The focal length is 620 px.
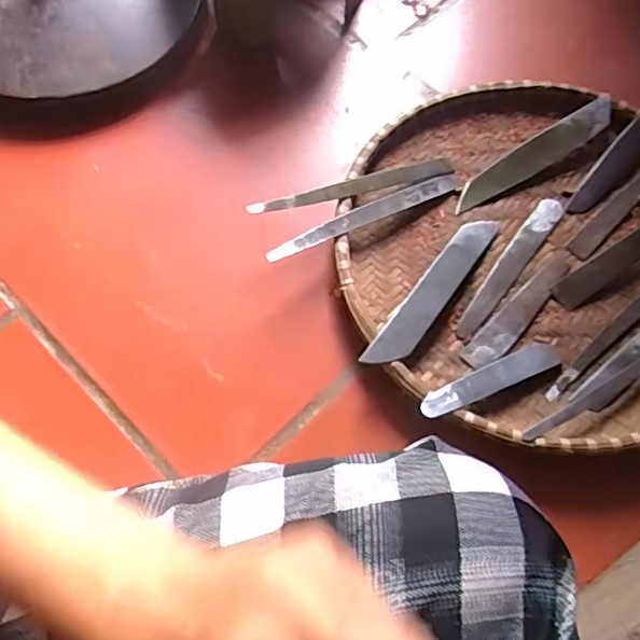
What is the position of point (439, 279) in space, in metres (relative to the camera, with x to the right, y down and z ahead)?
(0.095, -0.032, 0.495)

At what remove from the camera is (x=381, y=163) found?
21.55 inches

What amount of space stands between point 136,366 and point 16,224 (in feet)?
0.56

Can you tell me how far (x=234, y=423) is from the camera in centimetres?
46.9

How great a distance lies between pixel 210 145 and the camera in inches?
22.37

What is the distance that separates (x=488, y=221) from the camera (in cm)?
53.3

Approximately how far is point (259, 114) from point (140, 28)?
0.13 m

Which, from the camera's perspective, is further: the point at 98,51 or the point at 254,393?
the point at 98,51

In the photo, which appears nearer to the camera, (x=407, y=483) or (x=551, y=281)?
(x=407, y=483)

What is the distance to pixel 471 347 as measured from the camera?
0.49 metres

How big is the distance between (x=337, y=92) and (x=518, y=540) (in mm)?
445

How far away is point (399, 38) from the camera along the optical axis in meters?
0.62

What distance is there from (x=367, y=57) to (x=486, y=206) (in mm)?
202

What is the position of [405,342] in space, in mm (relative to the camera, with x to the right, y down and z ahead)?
(64, 17, 466)

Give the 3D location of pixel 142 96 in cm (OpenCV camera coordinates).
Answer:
(-16.3, -20.6, 57.4)

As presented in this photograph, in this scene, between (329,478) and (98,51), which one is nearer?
(329,478)

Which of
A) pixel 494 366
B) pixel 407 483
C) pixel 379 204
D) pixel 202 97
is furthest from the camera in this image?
pixel 202 97

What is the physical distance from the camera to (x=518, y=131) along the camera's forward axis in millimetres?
569

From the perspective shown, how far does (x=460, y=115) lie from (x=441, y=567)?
1.372 feet

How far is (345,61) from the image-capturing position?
605 mm

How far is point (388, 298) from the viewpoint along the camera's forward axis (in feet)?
1.66

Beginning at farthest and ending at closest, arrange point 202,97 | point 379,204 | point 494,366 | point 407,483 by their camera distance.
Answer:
point 202,97 > point 379,204 > point 494,366 > point 407,483

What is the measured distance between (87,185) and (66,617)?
0.42 meters
